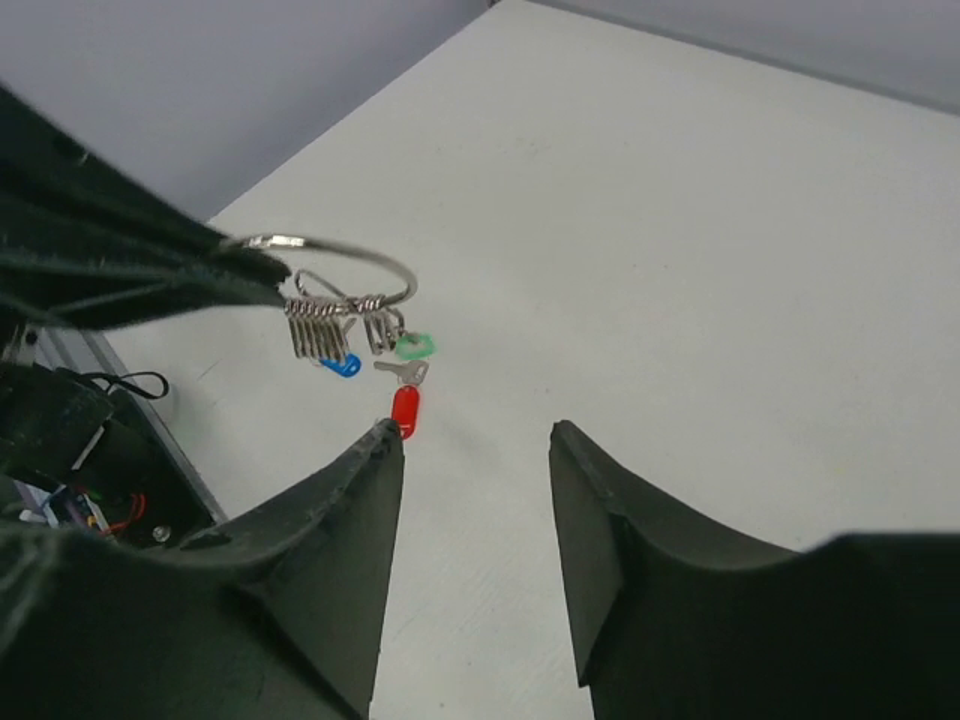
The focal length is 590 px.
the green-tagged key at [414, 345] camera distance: 518mm.
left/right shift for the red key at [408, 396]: 61mm to the left.
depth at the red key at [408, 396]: 496mm.
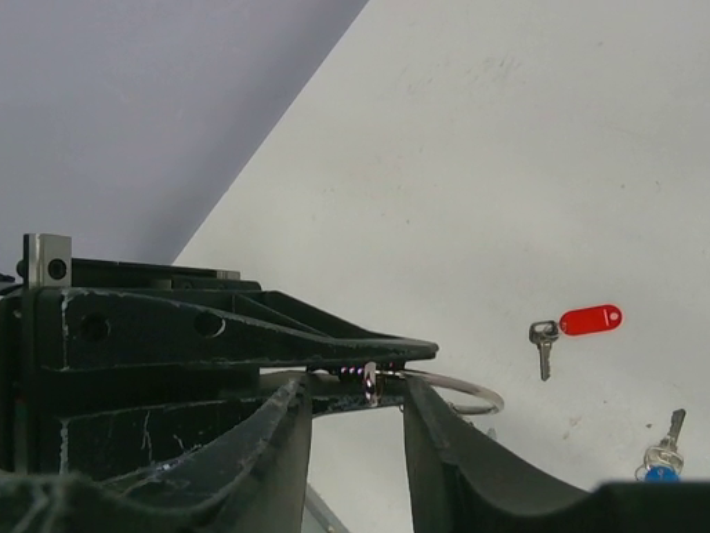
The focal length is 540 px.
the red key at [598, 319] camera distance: 443mm.
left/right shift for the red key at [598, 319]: 196mm to the right.
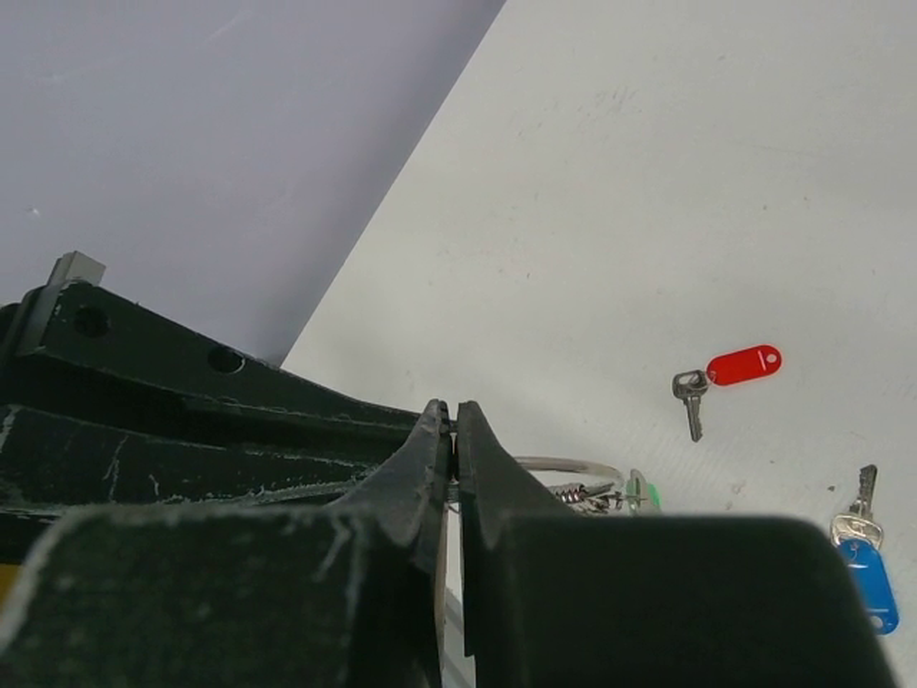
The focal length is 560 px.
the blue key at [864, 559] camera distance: 312mm.
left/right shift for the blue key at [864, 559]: 230mm to the right.
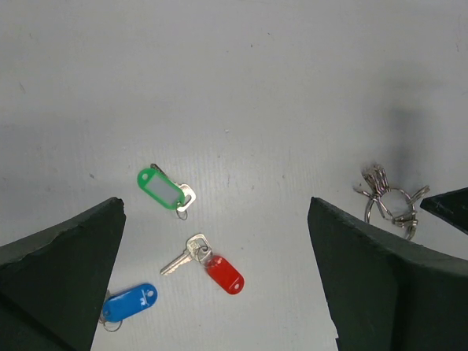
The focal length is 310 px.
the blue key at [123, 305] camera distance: 268mm.
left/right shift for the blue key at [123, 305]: 82mm to the left.
